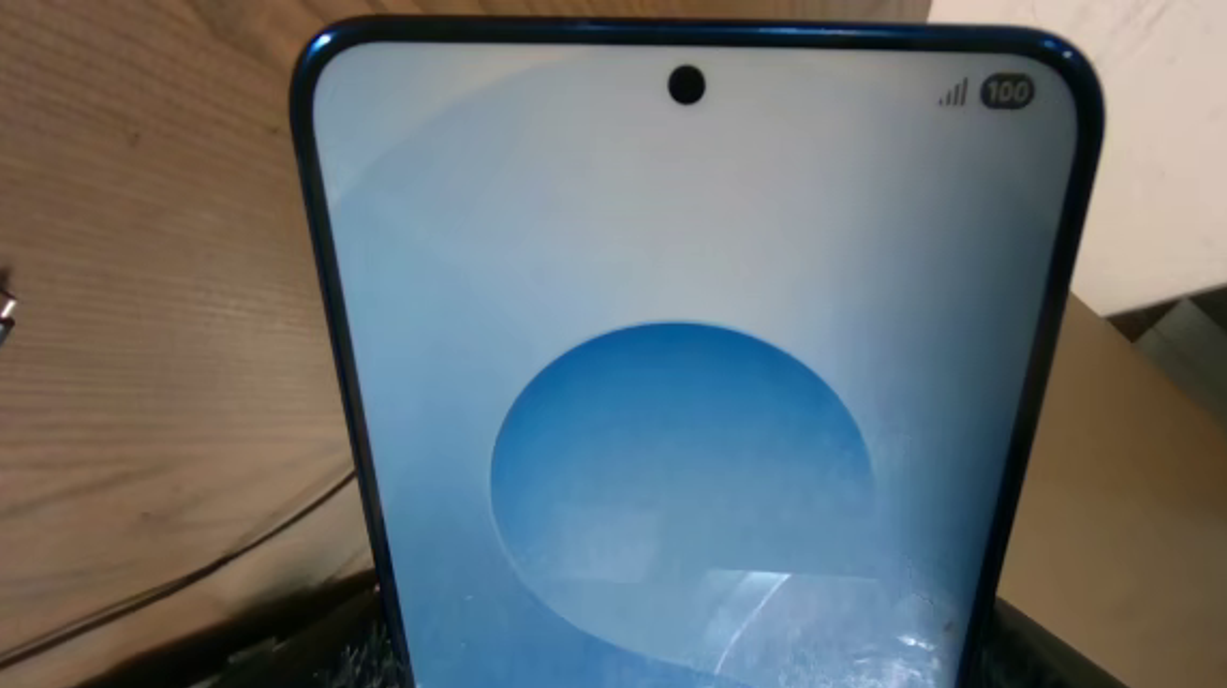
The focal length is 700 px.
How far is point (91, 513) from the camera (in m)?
0.294
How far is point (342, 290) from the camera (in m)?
0.072
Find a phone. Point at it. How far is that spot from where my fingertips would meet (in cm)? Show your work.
Where the fingertips would meet: pixel (683, 633), depth: about 9.5 cm
Phone: pixel (696, 238), depth: about 6.9 cm
Forward = object depth - fingertip depth = 6.9 - 9.5 = -2.6 cm
Right of the fingertips: about 0.2 cm
Down from the fingertips: about -4.8 cm
Total distance = sqrt(forward^2 + right^2 + down^2) = sqrt((-2.6)^2 + 0.2^2 + (-4.8)^2) = 5.5 cm
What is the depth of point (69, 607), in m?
0.334
